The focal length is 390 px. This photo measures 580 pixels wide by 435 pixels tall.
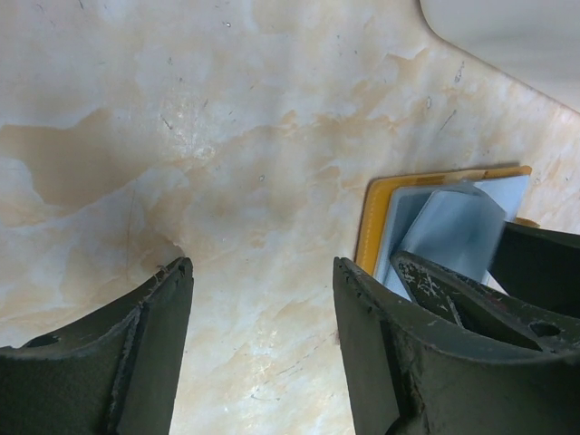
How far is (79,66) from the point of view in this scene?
105 millimetres

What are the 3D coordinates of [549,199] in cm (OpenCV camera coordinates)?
(22.0, -1.5, 34.6)

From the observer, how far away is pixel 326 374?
0.240m

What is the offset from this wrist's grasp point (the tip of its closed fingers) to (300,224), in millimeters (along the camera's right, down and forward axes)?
(16, -16, 31)

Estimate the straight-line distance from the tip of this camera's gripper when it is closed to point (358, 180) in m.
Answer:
0.072

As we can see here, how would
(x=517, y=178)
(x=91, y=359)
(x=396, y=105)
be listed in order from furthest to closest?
(x=517, y=178), (x=396, y=105), (x=91, y=359)

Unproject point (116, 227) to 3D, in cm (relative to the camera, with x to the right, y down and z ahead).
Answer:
(-5.9, 0.3, 12.8)

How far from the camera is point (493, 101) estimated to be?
0.238 m

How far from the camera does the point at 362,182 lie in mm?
194

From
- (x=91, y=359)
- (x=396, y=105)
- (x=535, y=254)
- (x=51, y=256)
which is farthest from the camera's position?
(x=535, y=254)

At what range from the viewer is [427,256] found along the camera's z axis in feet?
0.728

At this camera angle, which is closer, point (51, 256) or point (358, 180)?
point (51, 256)

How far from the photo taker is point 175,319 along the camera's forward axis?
0.391ft

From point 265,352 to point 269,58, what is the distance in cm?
13.8

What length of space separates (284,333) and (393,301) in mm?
109

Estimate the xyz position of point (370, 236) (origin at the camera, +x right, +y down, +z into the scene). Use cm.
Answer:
(4.1, 1.0, 20.8)

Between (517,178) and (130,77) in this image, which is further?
(517,178)

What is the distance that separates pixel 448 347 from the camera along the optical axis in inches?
2.81

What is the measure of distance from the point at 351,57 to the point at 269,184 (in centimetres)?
6.2

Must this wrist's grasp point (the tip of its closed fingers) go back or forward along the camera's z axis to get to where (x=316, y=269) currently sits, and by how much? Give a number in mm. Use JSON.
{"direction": "forward", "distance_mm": 49}

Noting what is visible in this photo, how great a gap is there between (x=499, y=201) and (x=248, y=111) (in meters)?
0.203

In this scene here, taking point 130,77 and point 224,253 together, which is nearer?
point 130,77

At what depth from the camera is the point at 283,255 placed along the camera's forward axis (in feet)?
0.591

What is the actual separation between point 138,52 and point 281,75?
0.175ft

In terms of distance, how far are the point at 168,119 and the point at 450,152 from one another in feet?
0.553

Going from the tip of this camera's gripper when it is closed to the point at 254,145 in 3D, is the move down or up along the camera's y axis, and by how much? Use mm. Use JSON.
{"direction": "up", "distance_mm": 47}

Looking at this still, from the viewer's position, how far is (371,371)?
99mm
